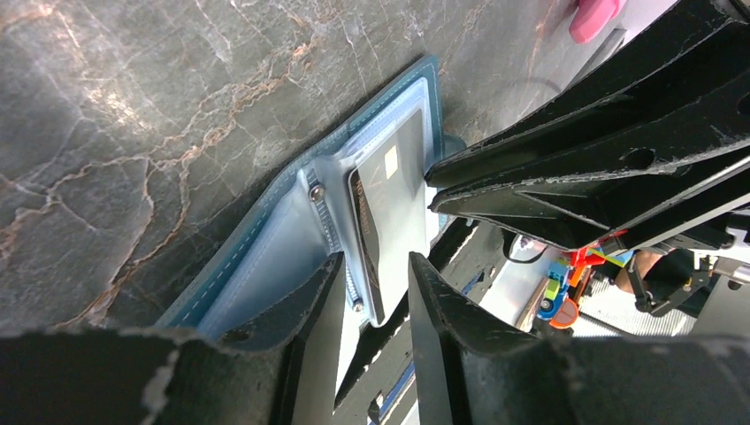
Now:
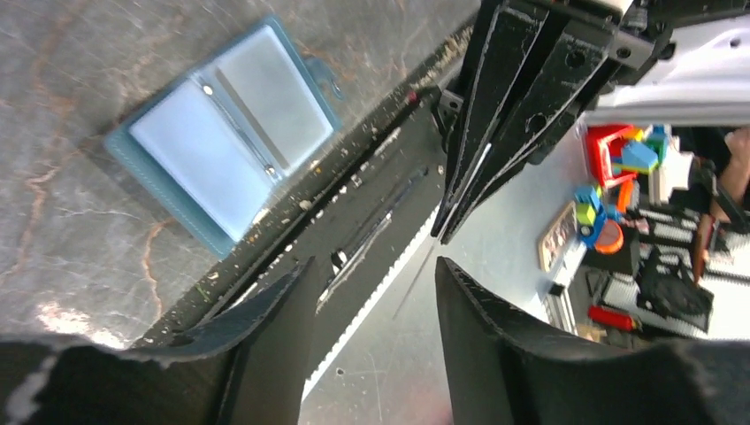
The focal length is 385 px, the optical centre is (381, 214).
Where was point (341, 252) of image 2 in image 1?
[380, 396]
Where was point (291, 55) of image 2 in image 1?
[429, 137]
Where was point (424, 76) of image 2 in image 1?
hidden
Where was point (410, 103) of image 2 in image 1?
hidden
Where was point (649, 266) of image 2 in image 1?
hidden
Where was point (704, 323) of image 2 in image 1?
hidden
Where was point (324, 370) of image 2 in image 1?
out of view
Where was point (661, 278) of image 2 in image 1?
hidden
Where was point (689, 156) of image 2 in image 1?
hidden
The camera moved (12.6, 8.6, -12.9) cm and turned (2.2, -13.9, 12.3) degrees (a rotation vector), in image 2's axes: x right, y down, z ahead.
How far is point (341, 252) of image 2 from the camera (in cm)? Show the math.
In image 1: (380, 396)
Lens distortion: small
Without the rotation = (380, 396) rotated by (-2.2, 13.9, -12.3) degrees = (519, 408)
Parallax in x = 519 - 341 = 178 px
Pixels from centre = 519 - 381 = 138 px
Depth = (focal length * move right - pixels from centre * move ahead) / parallax = (385 * 12.6 - 138 * (-12.9)) / 178 = (4851 - (-1780.2)) / 178 = 6631.2 / 178 = 37.3 cm
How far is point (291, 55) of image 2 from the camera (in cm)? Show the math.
In image 1: (429, 137)
Lens distortion: small
Without the rotation = (429, 137) rotated by (-2.2, 13.9, -12.3) degrees = (510, 129)
Parallax in x = 510 - 291 = 219 px
Pixels from centre = 510 - 381 = 129 px
Depth = (focal length * move right - pixels from centre * move ahead) / parallax = (385 * 12.6 - 129 * (-12.9)) / 219 = (4851 - (-1664.1)) / 219 = 6515.1 / 219 = 29.7 cm
